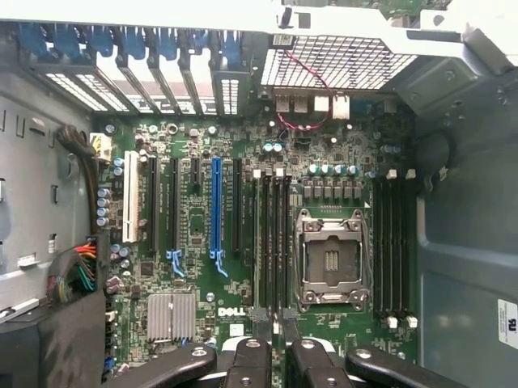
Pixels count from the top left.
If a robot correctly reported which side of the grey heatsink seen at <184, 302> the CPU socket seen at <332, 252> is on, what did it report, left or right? right
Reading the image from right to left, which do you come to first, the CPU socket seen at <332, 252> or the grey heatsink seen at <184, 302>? the CPU socket
